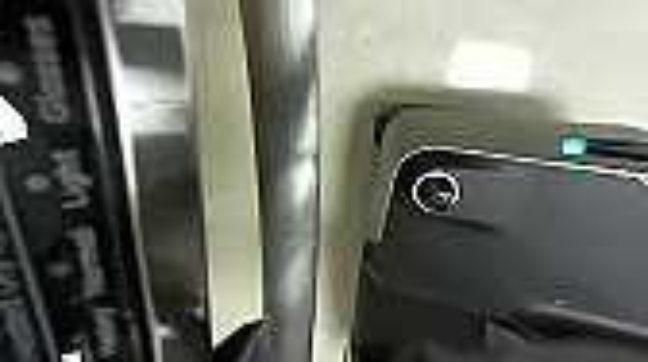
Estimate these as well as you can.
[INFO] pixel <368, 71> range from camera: 65 cm
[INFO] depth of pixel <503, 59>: 60 cm
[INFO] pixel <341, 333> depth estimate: 92 cm
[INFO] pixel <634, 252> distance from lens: 38 cm
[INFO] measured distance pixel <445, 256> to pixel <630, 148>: 25 cm
